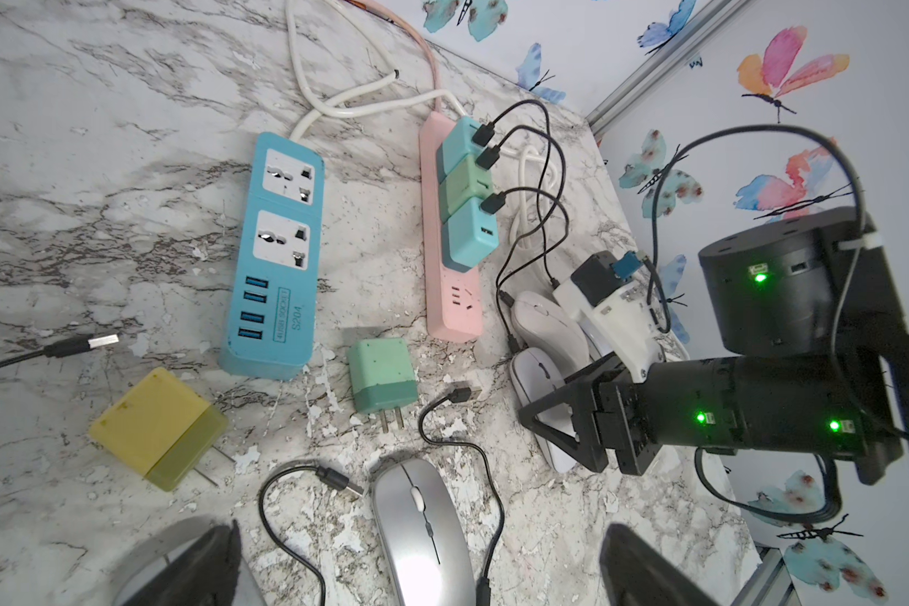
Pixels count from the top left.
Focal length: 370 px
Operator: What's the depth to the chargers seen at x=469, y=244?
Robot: From the lens, the chargers seen at x=469, y=244 are about 11.6 inches away.
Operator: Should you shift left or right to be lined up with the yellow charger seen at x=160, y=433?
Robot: To center on the yellow charger seen at x=160, y=433, the arm must translate left.
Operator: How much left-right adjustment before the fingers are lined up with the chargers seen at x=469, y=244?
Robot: The TCP must translate sideways to align with the chargers seen at x=469, y=244, by 1.8 inches to the right.
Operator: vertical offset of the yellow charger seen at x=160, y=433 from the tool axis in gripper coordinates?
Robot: The up/down move of the end effector in its own frame that lines it up with the yellow charger seen at x=160, y=433 is 1.4 inches down.
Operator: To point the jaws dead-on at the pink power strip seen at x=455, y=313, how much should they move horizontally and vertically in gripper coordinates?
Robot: Aligning the claw with the pink power strip seen at x=455, y=313 in the end effector's frame takes 1.4 inches to the right and 1.6 inches down.
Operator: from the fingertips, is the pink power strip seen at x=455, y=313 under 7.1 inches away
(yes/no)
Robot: No.
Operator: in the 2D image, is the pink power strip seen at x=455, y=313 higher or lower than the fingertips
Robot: In the 2D image, the pink power strip seen at x=455, y=313 appears higher than the fingertips.
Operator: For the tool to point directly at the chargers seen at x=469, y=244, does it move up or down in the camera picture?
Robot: In the wrist camera image, pointing straight at the chargers seen at x=469, y=244 requires the gripper to move up.
